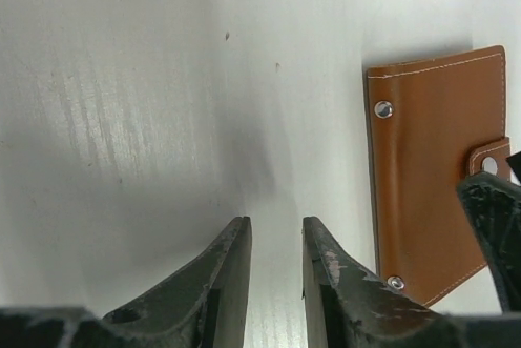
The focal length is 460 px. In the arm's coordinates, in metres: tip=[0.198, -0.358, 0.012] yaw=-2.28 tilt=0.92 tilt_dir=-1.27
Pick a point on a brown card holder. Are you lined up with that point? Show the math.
Brown card holder: pixel (437, 113)
Spot straight below the gripper: (261, 221)
Gap right in the image ≈ 0.074 m
Gap up in the image ≈ 0.036 m
Image right, in the arm's axes = (cos(yaw), sin(yaw)) = (cos(-2.28), sin(-2.28)) = (-0.651, -0.759)
Image up, in the arm's axes = (-sin(yaw), cos(yaw)) = (0.759, -0.651)
Move = gap right · image right + gap up · image up = 0.074 · (-0.651, -0.759) + 0.036 · (0.759, -0.651) = (-0.021, -0.080) m
New position = tip + move = (0.198, -0.358) + (-0.021, -0.080) = (0.177, -0.438) m
Distance to move = √((-0.021)² + (-0.080)²) = 0.083 m
Lined up (within 0.02 m)? 0.083 ≥ 0.02, so no
